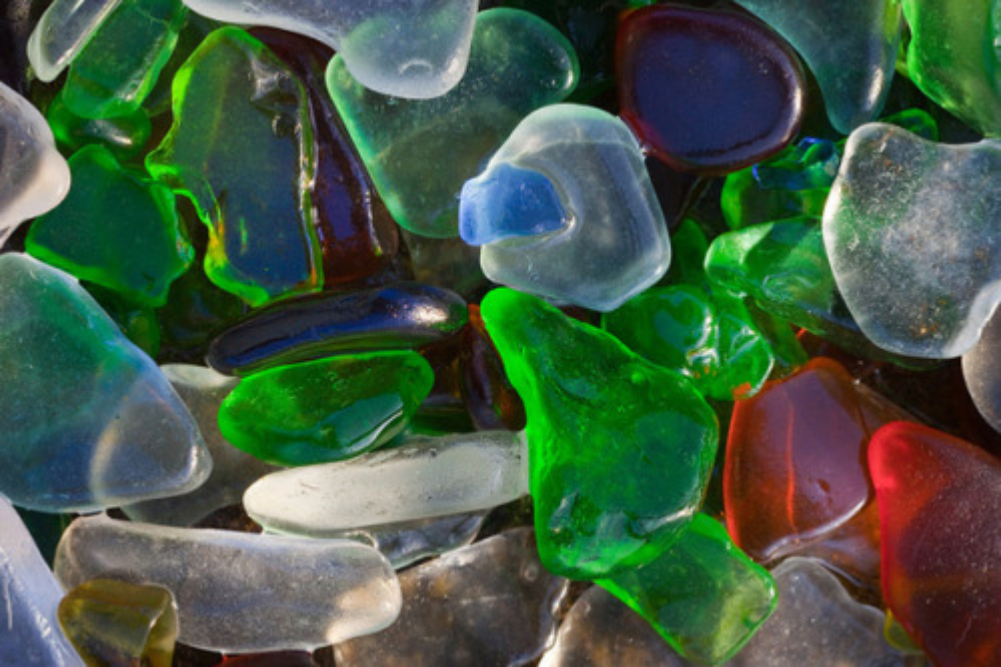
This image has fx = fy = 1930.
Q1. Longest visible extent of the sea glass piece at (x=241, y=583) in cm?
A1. 2.6 centimeters.

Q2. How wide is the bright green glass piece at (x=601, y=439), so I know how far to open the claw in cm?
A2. 1.3 centimeters.

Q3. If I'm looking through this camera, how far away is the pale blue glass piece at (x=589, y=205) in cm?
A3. 14.2 centimeters.

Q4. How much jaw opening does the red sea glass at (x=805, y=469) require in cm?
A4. 1.1 centimeters.

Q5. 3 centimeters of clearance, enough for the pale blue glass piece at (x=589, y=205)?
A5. Yes.

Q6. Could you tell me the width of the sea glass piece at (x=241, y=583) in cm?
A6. 0.9 centimeters.

